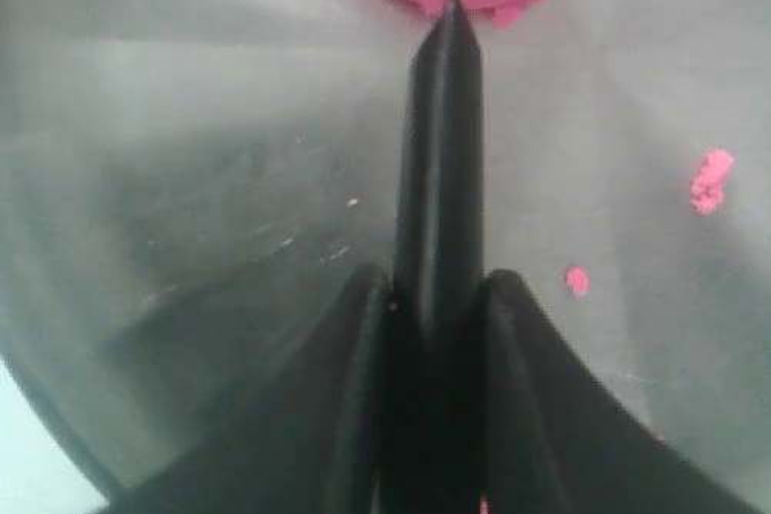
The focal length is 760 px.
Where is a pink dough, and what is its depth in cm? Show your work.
Pixel: (711, 176)
Opposite edges: (701, 214), (718, 150)
Size in the image = sqrt((718 - 701)**2 + (214 - 150)**2) = 66 px
Physical size ~ 1.6 cm
Depth = focal length * physical size / size in the image = 760 * 1.6 / 66 = 18.4 cm
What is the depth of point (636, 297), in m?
0.177
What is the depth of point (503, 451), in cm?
9.2
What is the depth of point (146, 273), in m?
0.153
